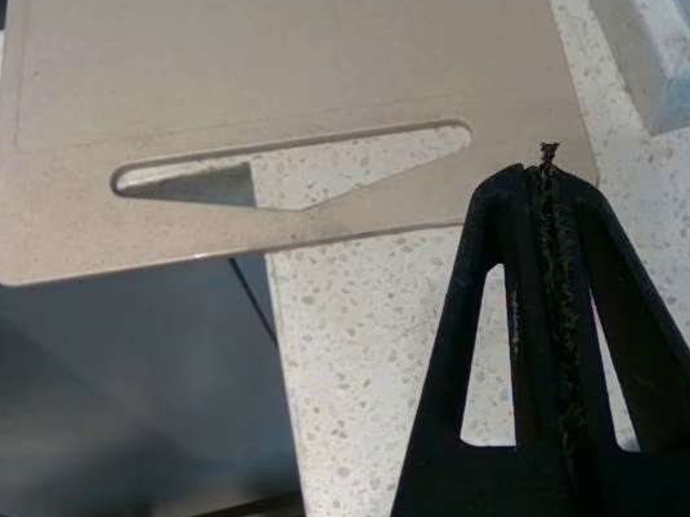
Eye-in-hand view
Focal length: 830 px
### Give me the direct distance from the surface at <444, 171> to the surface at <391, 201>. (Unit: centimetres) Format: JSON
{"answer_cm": 2.4}

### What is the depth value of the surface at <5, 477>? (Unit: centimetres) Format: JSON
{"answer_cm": 67.1}

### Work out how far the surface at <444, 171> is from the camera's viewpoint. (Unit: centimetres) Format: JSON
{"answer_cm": 31.4}

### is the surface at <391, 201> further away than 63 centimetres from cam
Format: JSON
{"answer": false}

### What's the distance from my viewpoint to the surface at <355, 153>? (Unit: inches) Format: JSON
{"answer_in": 12.8}

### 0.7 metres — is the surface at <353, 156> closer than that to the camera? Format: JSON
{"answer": true}

